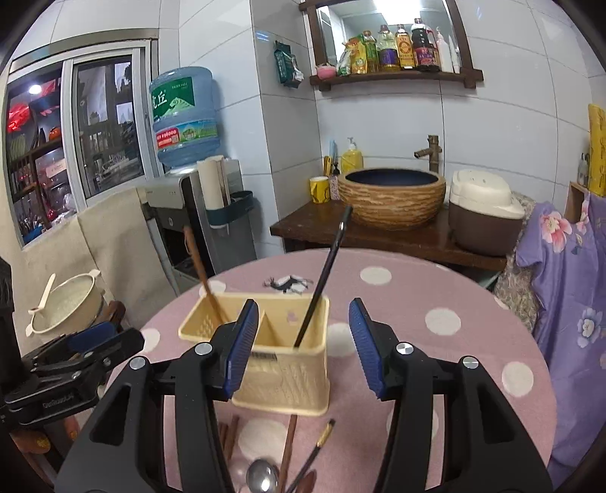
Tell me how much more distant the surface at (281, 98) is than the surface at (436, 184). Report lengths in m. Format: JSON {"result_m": 0.165}
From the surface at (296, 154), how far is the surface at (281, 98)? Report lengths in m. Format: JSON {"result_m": 0.248}
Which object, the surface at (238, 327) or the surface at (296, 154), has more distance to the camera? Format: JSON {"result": "surface at (296, 154)"}
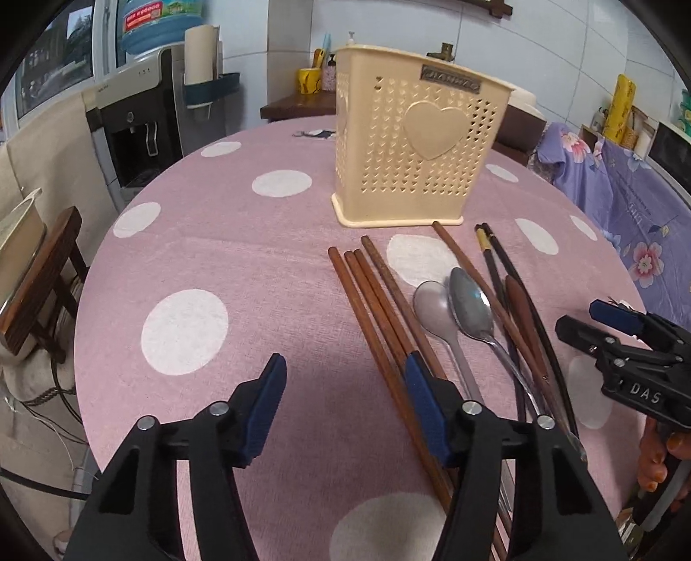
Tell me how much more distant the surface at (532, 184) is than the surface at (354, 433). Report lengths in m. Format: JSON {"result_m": 0.257}
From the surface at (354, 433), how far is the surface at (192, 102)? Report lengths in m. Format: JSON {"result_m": 0.748}
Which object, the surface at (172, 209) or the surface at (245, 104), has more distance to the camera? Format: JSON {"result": "surface at (245, 104)"}
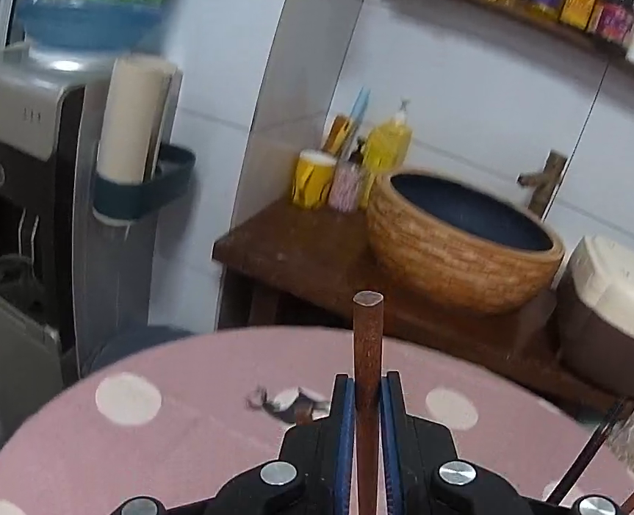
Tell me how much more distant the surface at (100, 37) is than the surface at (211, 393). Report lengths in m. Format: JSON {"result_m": 0.113}
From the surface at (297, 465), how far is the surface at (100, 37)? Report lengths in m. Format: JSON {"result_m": 0.694}
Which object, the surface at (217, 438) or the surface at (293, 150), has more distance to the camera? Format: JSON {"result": "surface at (293, 150)"}
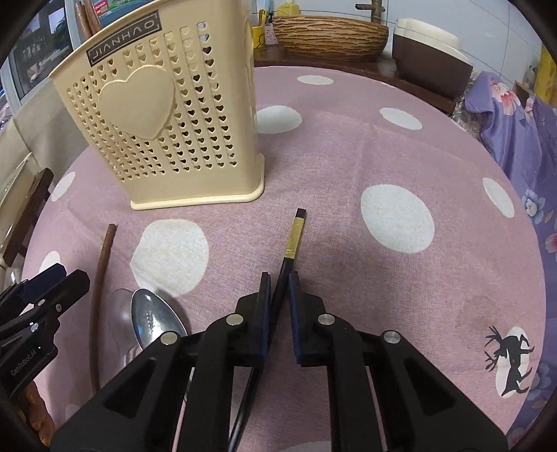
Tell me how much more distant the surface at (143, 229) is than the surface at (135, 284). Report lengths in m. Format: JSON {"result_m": 0.028}
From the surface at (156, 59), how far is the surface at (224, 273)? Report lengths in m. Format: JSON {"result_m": 0.135}
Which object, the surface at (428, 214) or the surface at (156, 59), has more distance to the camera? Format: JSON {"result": "surface at (428, 214)"}
